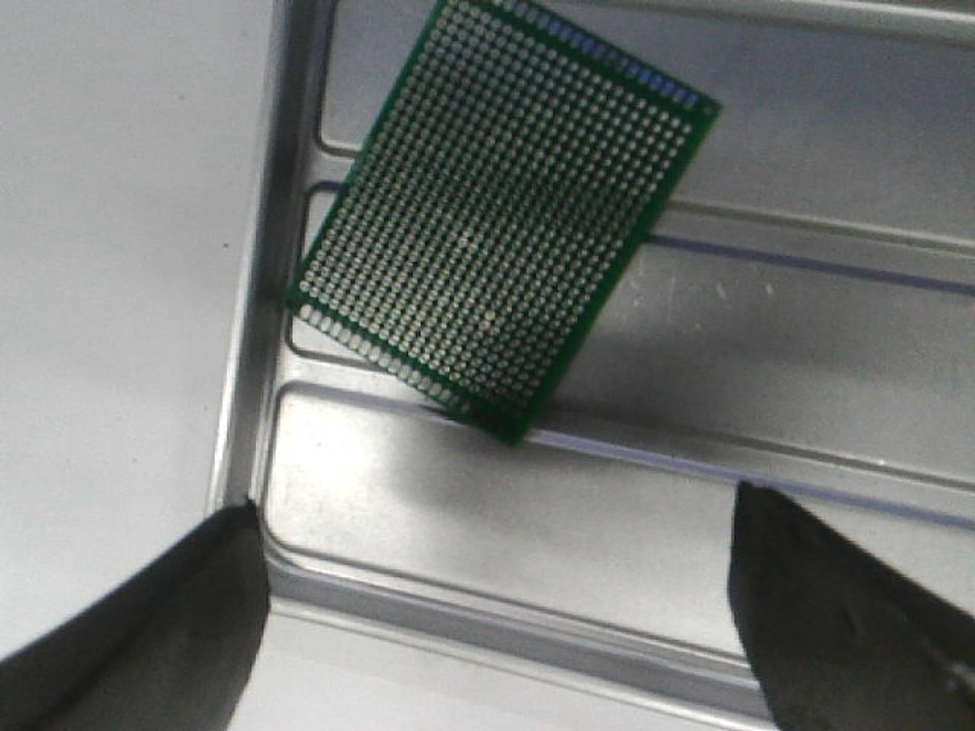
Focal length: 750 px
Operator: Is the shallow grey metal tray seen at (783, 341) rightward of where the gripper currently is? Yes or no?
Robot: Yes.
Operator: Could you work out the full three-part move from my fingertips to the green perforated circuit board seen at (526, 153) in cm? A rough figure will do.
Robot: 1 centimetre right, 5 centimetres up and 6 centimetres forward in the hand's frame.
Operator: How much more forward travel do the fingers need to be level with the shallow grey metal tray in cm? A rough figure will do.
Robot: 4 centimetres along the approach axis.
Operator: Is the shallow grey metal tray higher or lower than the gripper's aim point in the wrist camera, and by what distance in cm? A rough figure will do.
Robot: Move 2 centimetres up.
